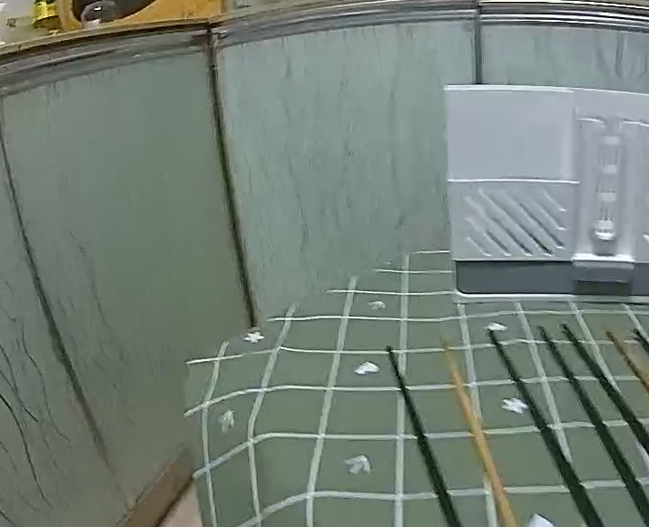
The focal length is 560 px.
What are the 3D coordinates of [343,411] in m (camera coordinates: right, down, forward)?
(0.011, 0.094, 0.348)

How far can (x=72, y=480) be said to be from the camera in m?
0.680

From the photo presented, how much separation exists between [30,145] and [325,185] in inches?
19.33

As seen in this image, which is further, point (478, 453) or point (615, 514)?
point (478, 453)

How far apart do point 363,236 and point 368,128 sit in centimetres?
18.7

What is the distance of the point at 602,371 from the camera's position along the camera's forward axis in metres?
0.345

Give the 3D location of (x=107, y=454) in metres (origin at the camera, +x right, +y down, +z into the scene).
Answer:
(-0.333, 0.260, 0.753)

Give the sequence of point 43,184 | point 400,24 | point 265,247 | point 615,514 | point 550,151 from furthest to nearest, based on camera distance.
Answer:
1. point 265,247
2. point 400,24
3. point 43,184
4. point 550,151
5. point 615,514

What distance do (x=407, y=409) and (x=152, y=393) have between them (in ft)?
2.037

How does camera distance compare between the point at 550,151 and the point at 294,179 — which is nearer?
the point at 550,151

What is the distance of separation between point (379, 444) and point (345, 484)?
0.038 m

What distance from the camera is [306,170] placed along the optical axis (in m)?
0.952

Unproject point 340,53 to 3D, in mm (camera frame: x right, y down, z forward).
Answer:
(13, -337, 851)

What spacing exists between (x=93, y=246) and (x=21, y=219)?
0.134 m

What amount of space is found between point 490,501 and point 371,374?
0.143 meters

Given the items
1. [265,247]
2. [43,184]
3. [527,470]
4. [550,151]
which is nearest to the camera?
[527,470]

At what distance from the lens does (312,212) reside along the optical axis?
3.207ft

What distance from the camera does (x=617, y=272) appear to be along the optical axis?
0.427m

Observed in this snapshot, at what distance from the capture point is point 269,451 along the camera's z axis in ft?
1.059

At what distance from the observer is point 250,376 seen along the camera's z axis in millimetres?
400

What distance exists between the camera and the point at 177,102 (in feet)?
2.913

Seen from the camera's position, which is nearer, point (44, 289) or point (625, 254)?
point (625, 254)

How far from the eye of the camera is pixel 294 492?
288 mm
